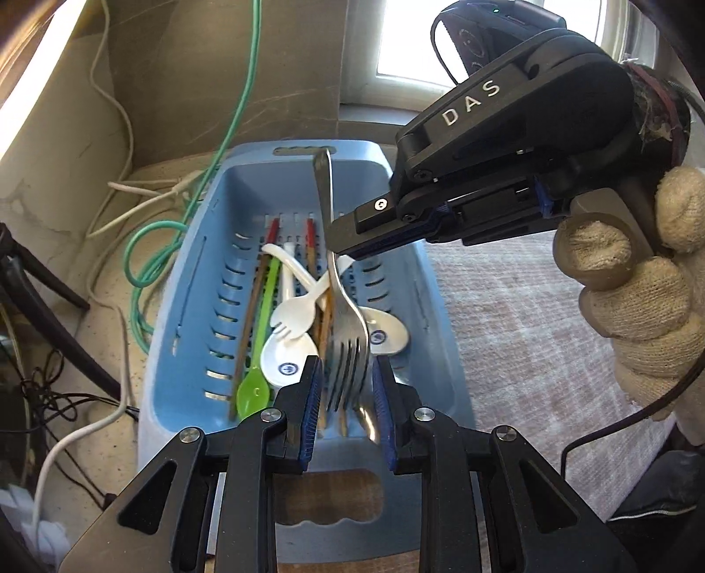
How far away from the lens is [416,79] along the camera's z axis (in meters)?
0.411

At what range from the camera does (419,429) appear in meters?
0.073

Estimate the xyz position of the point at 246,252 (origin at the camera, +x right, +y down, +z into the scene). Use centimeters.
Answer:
(-10.8, -4.2, 27.2)

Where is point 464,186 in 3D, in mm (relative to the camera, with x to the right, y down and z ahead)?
(42, -38, 86)

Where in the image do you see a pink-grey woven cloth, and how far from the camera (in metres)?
(520, 318), 0.226 metres

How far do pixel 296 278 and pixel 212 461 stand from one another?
187 mm

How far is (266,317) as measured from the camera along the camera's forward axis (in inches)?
8.67

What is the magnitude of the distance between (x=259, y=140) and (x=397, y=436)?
0.423 metres

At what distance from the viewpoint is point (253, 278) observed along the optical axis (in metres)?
0.251

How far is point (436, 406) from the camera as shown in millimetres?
146

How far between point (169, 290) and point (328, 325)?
0.392 feet

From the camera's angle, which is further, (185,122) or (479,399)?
(185,122)

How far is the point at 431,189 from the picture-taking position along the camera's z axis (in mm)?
92

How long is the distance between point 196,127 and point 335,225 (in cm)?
35.6

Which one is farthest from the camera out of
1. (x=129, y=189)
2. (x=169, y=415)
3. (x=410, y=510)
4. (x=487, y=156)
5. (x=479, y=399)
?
(x=129, y=189)

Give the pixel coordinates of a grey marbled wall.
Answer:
[198,66]

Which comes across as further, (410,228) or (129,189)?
(129,189)

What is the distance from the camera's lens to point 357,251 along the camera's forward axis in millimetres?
138

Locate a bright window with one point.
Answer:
[406,39]

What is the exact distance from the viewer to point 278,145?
0.282 meters
